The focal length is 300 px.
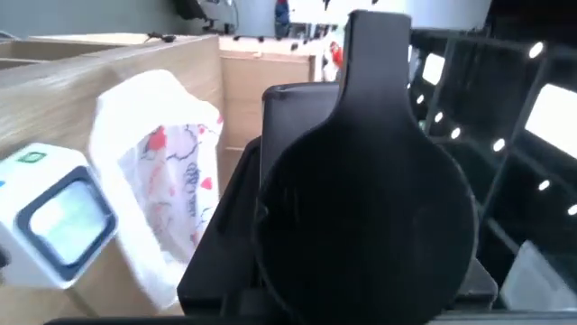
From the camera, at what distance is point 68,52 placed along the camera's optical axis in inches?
30.58

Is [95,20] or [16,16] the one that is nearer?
[16,16]

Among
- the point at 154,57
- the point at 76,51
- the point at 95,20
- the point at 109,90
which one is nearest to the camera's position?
the point at 109,90

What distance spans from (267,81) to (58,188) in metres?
0.65

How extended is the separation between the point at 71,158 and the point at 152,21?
5.376 ft

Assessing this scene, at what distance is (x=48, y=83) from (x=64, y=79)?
0.02 metres

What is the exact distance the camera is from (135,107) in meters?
0.36

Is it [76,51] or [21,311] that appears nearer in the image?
[21,311]

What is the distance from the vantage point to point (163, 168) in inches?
19.75

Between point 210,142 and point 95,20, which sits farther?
point 95,20

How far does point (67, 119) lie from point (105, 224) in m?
0.12

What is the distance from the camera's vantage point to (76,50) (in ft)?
2.55

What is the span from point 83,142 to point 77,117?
0.03 metres

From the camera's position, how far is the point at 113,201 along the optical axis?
0.31 m

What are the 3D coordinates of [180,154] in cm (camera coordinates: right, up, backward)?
(-17.9, 1.1, -49.9)

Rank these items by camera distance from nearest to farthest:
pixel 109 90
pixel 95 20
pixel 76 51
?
pixel 109 90
pixel 76 51
pixel 95 20

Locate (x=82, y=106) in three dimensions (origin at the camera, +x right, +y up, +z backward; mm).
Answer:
(-229, 61, -327)

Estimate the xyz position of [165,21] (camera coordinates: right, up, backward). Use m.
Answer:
(-0.715, 0.831, -1.730)

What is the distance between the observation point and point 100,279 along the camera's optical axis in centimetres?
38.8

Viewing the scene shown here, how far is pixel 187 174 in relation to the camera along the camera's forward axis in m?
0.51

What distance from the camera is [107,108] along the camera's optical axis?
0.36m

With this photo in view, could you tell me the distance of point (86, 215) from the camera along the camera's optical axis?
10.92 inches

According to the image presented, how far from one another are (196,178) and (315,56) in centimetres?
48.5
